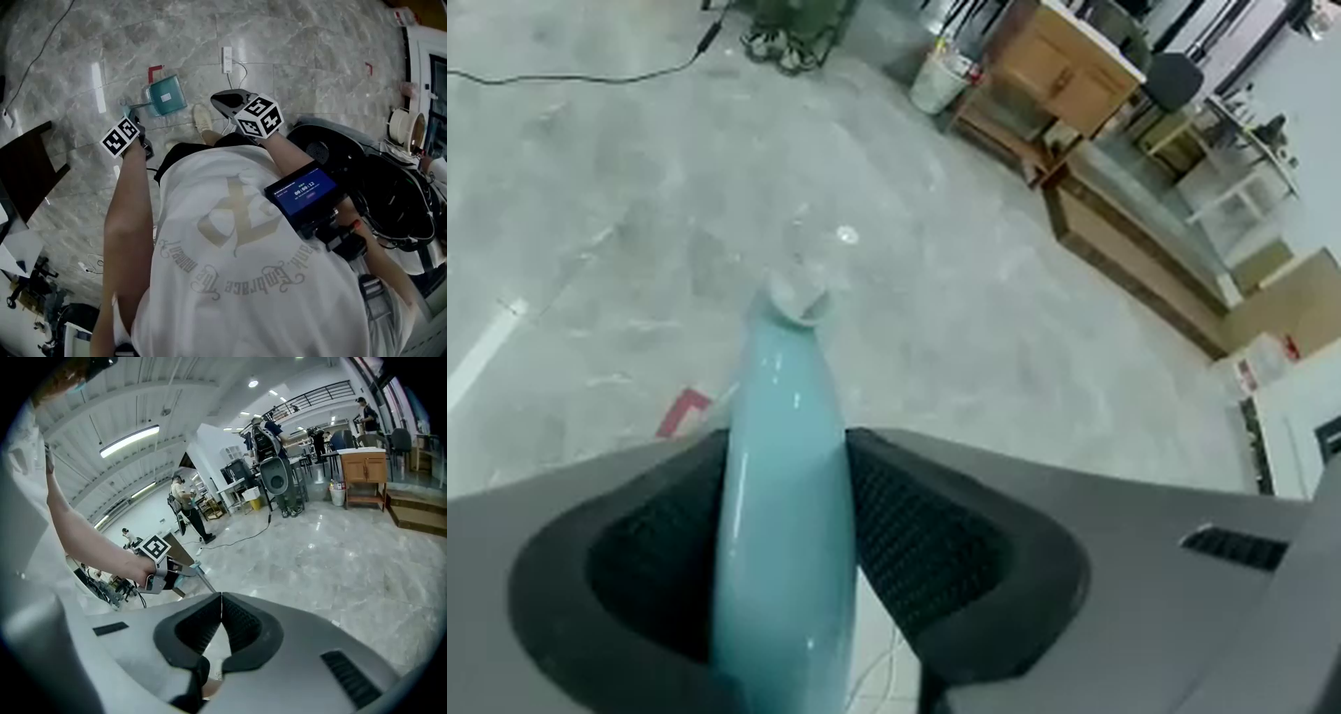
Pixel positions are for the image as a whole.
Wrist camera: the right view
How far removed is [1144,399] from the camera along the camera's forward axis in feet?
5.57

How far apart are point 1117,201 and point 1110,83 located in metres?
0.72

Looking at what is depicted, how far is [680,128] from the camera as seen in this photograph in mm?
891

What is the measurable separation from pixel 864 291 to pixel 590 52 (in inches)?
47.93

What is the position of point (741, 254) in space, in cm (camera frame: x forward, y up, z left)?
(87.6, 23.7, 36.1)

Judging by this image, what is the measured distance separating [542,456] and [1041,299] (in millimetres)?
1566

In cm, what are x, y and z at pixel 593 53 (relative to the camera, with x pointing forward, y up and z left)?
(78.0, 94.9, 94.3)

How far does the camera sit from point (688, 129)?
0.91 m

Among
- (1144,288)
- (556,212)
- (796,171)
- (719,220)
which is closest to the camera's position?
(556,212)

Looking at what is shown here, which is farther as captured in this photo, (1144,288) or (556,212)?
(1144,288)

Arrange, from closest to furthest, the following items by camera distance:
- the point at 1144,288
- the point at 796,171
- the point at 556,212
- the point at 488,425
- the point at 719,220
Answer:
1. the point at 488,425
2. the point at 556,212
3. the point at 719,220
4. the point at 796,171
5. the point at 1144,288

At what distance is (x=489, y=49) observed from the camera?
0.56 meters

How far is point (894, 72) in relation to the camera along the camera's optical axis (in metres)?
1.73

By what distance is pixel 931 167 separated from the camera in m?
1.50

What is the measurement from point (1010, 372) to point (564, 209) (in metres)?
1.28

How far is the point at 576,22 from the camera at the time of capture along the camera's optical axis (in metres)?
0.77

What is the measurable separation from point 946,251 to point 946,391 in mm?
496

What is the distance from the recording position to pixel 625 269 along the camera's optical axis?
0.69 m

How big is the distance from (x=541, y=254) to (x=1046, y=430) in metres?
1.40

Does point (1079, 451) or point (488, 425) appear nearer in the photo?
point (488, 425)

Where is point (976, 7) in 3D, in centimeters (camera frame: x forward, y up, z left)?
(171.5, 188.4, -59.0)

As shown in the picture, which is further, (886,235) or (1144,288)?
(1144,288)

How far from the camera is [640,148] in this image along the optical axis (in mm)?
797
